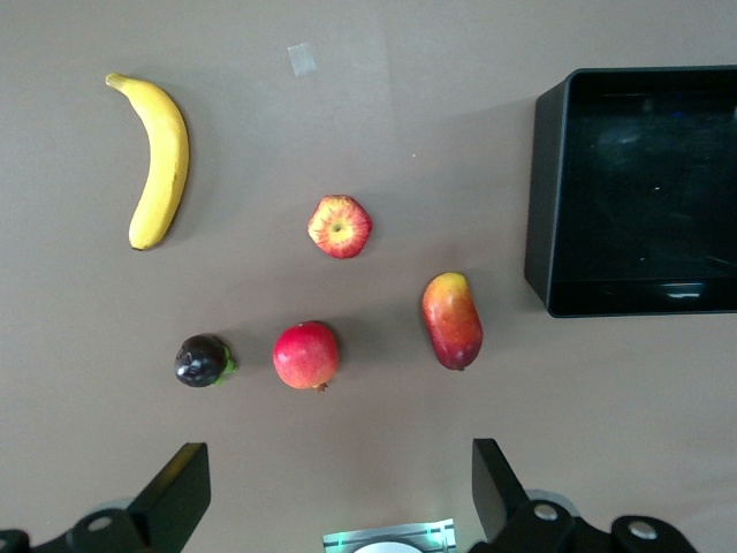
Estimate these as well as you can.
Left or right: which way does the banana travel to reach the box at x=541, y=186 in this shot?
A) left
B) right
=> B
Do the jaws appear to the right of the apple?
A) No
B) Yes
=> B
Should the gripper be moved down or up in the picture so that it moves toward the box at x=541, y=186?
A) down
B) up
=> B
